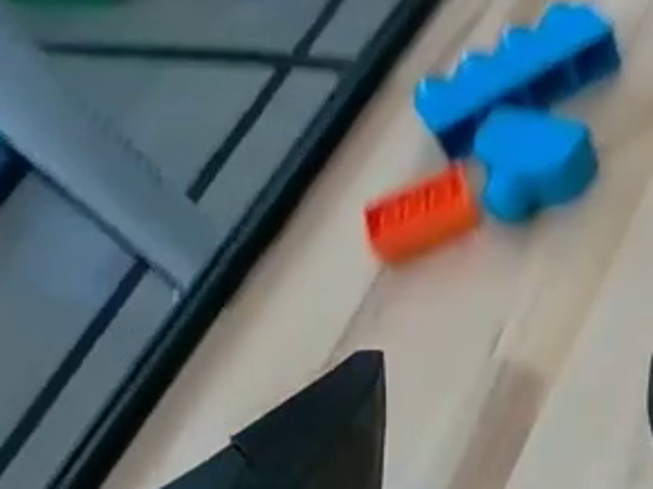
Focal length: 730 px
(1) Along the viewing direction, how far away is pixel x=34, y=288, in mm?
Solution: 2278
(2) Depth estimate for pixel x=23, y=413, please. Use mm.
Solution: 1965
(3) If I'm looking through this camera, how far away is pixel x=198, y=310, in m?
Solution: 0.473
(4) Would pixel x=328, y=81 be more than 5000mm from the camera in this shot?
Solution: no
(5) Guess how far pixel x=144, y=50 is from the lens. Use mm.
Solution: 2825
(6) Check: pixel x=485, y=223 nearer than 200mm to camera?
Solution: no
